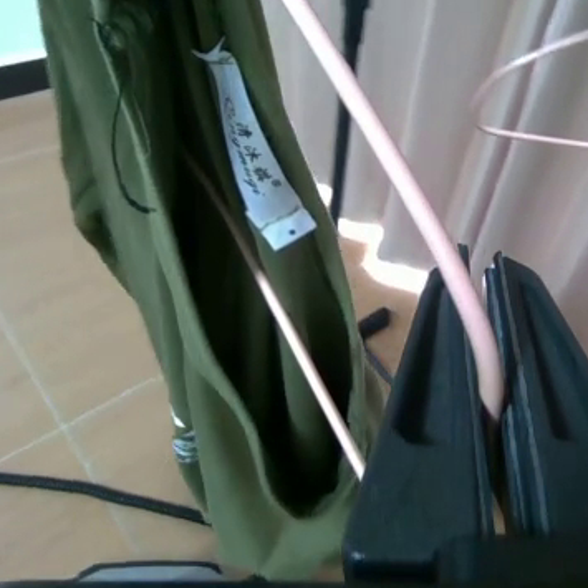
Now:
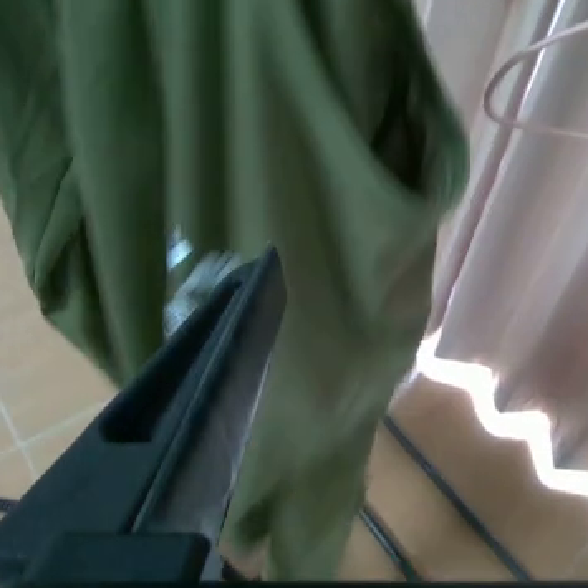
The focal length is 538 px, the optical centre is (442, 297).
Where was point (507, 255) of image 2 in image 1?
[518, 237]
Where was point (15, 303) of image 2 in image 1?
[48, 292]
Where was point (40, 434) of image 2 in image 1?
[80, 417]
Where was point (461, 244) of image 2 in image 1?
[472, 225]
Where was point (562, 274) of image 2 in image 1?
[572, 255]
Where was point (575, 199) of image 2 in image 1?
[584, 182]
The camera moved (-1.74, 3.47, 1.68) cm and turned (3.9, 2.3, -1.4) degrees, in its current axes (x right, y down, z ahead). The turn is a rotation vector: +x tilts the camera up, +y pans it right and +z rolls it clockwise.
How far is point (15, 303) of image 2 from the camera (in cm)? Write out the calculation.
Same point in image 1: (48, 292)
Lens distortion: too large to triangulate
Estimated depth: about 122.9 cm
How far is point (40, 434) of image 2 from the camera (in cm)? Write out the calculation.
Same point in image 1: (80, 417)
Lens distortion: too large to triangulate
Estimated depth: about 107.1 cm
